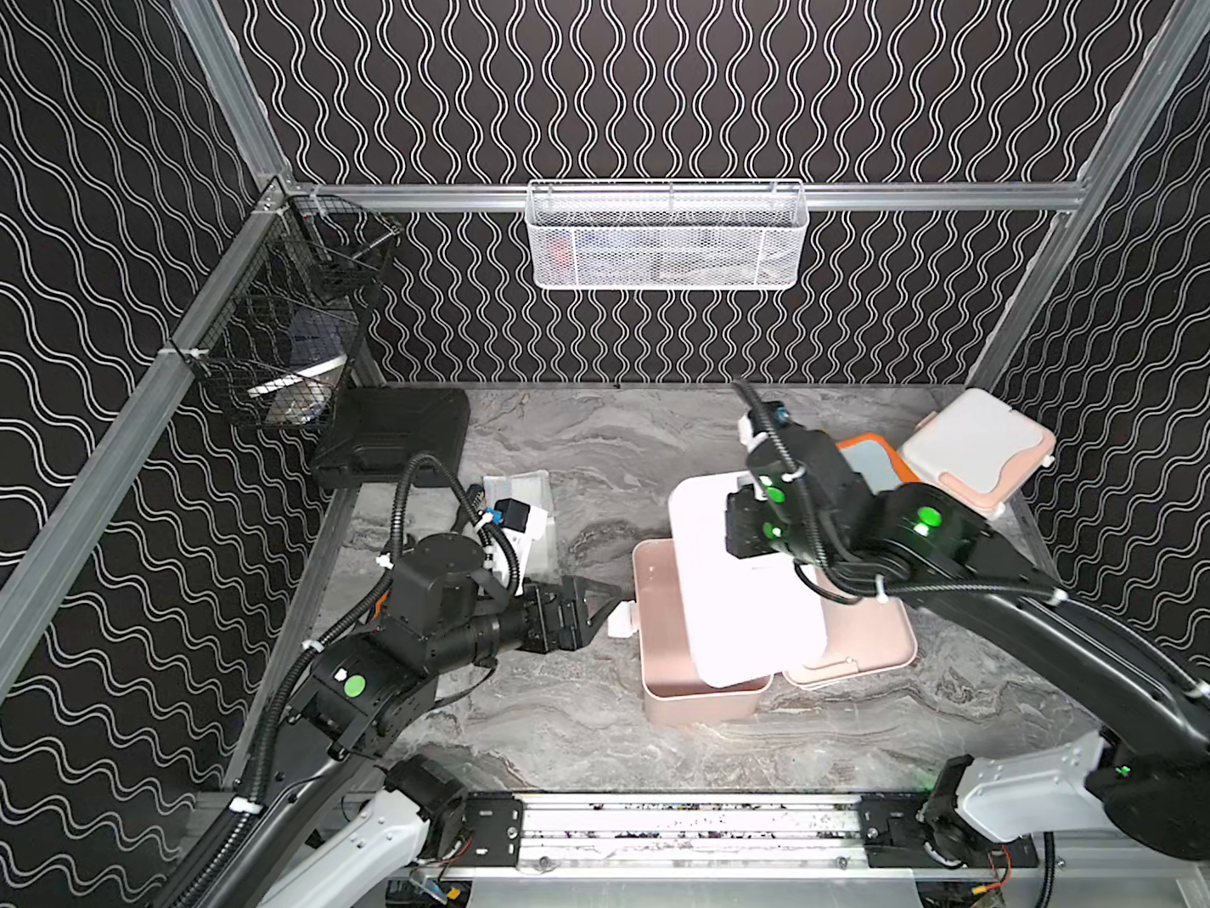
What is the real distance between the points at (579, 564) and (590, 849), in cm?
38.4
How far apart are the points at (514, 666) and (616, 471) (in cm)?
36.9
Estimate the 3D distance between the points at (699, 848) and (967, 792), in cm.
31.0
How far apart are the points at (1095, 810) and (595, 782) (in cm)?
53.2
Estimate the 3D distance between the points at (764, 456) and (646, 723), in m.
0.494
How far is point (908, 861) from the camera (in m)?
0.735
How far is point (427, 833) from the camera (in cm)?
64.3
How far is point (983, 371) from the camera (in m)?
1.210
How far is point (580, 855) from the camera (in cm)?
74.9
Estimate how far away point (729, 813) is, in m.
0.780
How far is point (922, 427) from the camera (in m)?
0.975
